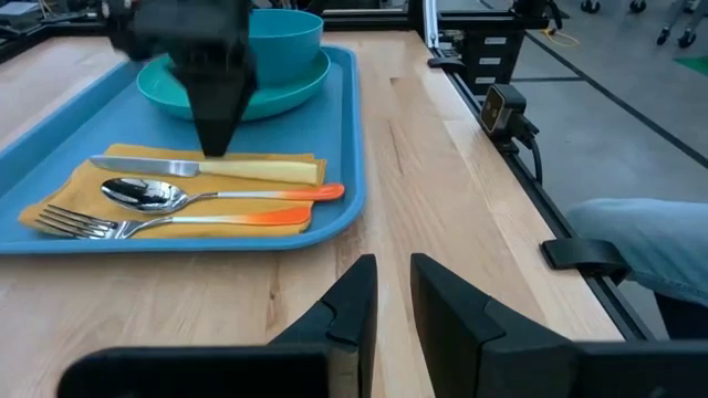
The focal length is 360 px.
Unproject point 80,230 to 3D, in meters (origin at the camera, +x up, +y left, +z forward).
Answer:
(-0.022, 0.216, 0.277)

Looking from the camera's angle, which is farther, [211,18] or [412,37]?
[412,37]

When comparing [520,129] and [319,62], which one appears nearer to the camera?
[520,129]

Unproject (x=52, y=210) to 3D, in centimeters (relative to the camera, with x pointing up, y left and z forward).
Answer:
(-0.7, 24.4, 28.3)

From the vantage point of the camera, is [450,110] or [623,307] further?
[450,110]

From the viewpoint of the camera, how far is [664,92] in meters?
2.740

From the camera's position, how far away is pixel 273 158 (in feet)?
1.187

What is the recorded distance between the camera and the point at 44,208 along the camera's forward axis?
284 millimetres

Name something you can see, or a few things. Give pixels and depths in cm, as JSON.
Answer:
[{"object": "fork", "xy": [249, 218], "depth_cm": 29.2}, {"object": "yellow napkin", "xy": [77, 182], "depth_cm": 31.4}, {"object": "spoon", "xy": [222, 196], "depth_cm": 31.7}, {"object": "teal bowl", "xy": [289, 45], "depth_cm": 44.0}, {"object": "knife", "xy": [256, 169], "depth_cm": 33.8}, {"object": "teal plate", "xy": [300, 93], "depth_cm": 42.5}]

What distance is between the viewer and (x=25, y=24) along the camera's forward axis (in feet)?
2.242

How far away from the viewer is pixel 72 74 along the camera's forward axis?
552mm

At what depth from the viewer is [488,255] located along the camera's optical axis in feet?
0.899

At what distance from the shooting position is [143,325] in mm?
225

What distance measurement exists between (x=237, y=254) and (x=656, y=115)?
3.138 metres

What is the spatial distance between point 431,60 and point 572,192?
5.230 ft

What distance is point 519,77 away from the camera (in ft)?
9.825

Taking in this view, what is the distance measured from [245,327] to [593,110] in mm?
3018

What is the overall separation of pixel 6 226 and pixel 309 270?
0.260 m
